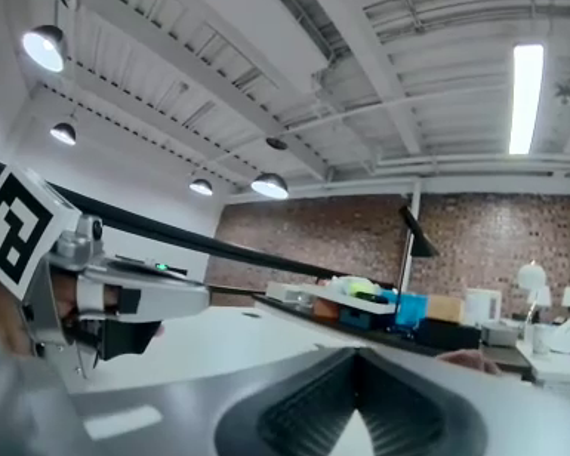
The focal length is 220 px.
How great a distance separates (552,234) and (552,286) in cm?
61.4

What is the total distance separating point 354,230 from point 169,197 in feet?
15.504

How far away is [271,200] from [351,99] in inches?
126.59

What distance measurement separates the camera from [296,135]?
350.1cm

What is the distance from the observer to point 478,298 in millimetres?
821

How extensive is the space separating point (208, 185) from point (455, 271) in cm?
505.2

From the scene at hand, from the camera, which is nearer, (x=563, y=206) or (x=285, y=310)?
(x=285, y=310)

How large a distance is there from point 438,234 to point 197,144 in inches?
181.46

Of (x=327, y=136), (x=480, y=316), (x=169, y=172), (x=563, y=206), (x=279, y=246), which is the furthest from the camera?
(x=169, y=172)

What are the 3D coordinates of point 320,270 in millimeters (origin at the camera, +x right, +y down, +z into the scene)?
(254, 311, 1621)

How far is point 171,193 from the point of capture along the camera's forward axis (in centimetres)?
575.5

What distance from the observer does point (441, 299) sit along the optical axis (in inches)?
22.76

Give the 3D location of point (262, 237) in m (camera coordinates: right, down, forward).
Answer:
(-0.492, 0.209, 5.083)

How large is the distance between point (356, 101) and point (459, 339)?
267.8cm

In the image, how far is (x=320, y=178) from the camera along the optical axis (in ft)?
13.177

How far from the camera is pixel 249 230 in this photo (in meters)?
5.579

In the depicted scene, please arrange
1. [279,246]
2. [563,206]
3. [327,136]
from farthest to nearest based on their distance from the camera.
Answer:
[279,246], [327,136], [563,206]

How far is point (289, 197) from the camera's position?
4.847 m

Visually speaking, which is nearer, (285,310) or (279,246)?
(285,310)

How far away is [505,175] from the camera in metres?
1.883

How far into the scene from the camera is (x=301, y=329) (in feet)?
1.900

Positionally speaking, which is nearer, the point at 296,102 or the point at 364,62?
the point at 364,62

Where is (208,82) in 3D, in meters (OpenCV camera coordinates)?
(-1.036, -1.769, 2.600)
